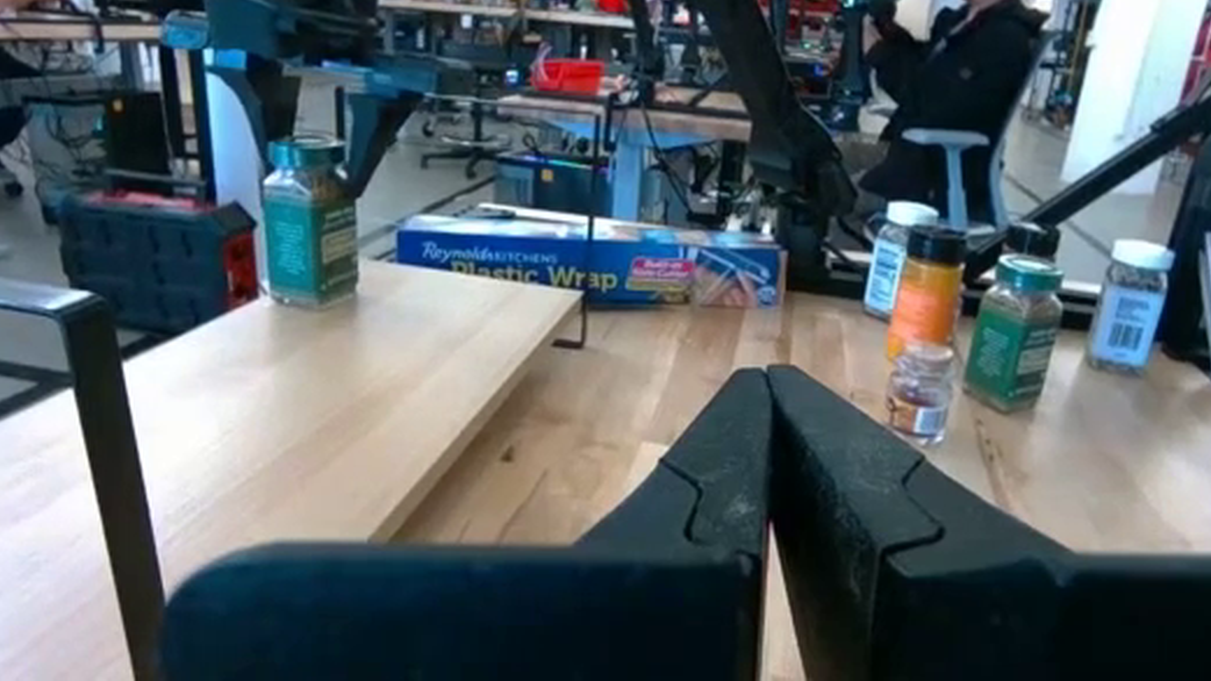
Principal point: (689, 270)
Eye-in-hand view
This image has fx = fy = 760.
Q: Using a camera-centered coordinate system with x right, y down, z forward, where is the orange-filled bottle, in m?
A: (0.188, 0.021, 0.588)
